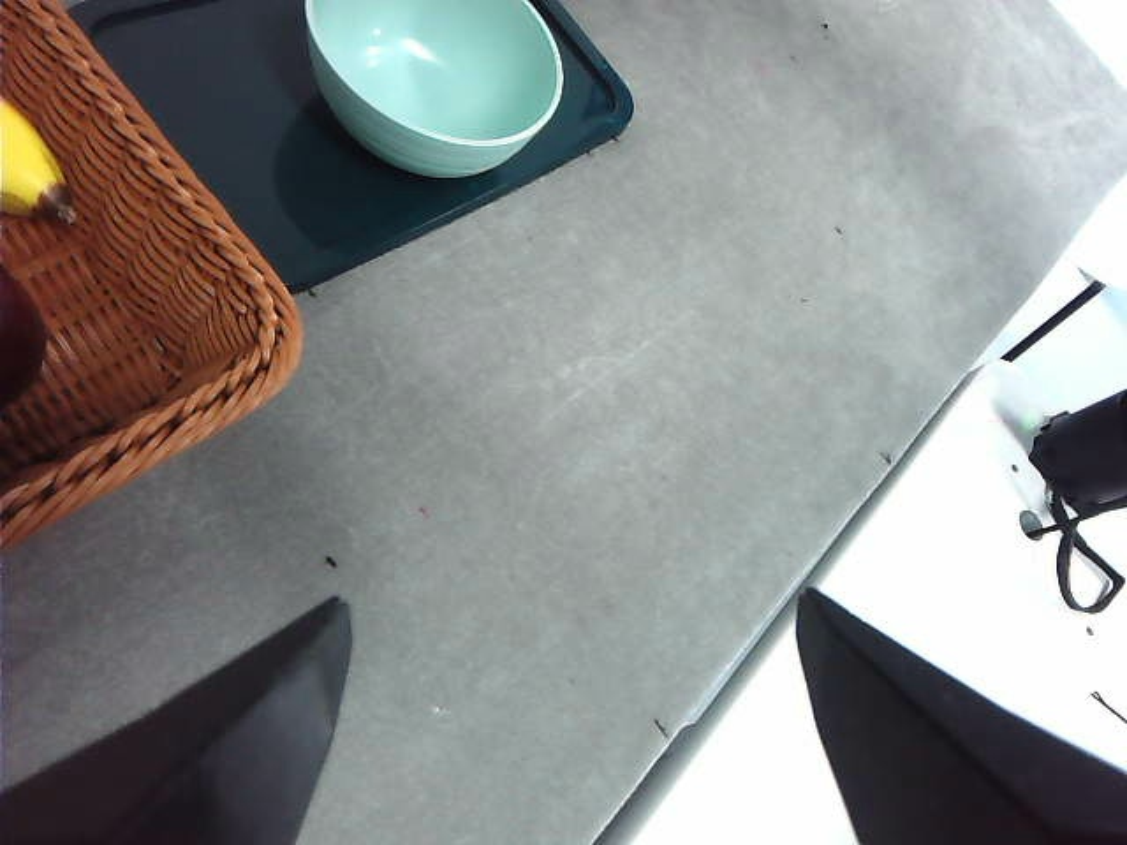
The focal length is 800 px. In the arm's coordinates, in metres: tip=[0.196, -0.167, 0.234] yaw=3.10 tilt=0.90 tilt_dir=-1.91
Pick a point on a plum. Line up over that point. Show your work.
Plum: at (16, 337)
Where the gripper would land: (379, 756)
Error right in the image ≈ -0.136 m
Error up in the image ≈ 0.111 m
Image right, in the arm's axes = (cos(yaw), sin(yaw)) = (cos(3.10), sin(3.10)) = (-0.999, 0.042)
Image up, in the arm's axes = (-sin(yaw), cos(yaw)) = (-0.042, -0.999)
Move = error right × image right + error up × image up = -0.136 × (-0.999, 0.042) + 0.111 × (-0.042, -0.999) = (0.131, -0.117) m
New position = tip + move = (0.196, -0.167) + (0.131, -0.117) = (0.327, -0.284) m
Distance to move = √(0.131² + (-0.117)²) = 0.176 m
Lined up already (within 0.02 m)? 0.176 ≥ 0.02, so no
